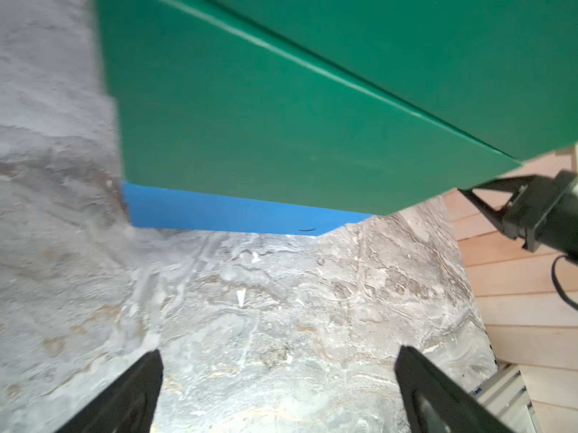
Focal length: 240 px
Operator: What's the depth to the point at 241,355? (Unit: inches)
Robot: 10.5 inches.
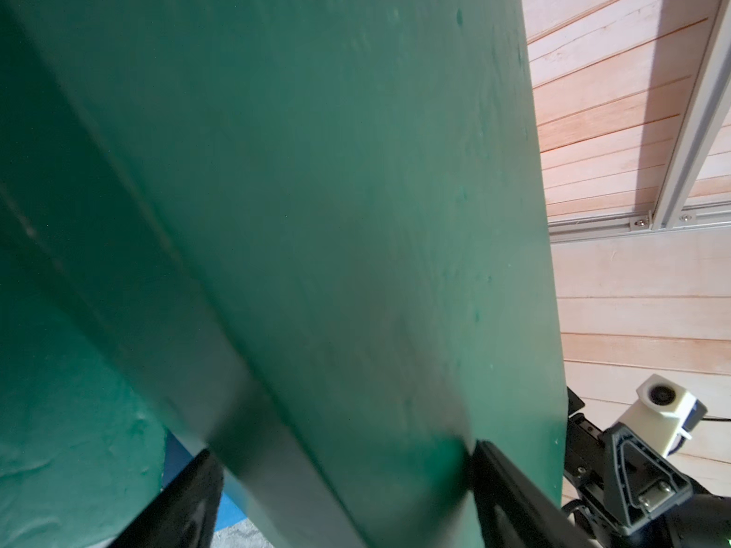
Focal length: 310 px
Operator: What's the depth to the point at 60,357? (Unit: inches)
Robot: 4.1 inches.
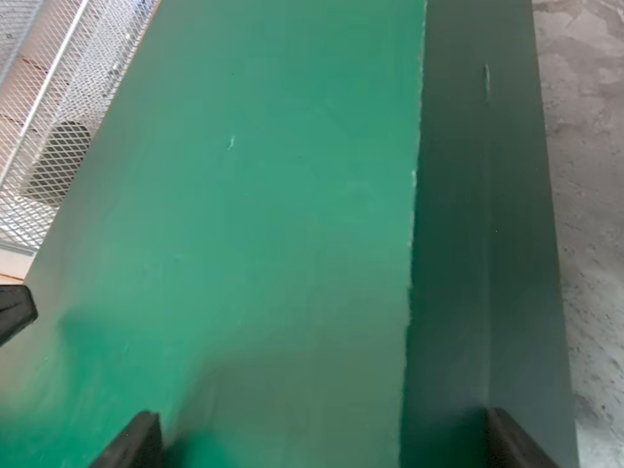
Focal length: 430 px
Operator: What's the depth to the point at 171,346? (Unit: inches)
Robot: 4.9 inches.
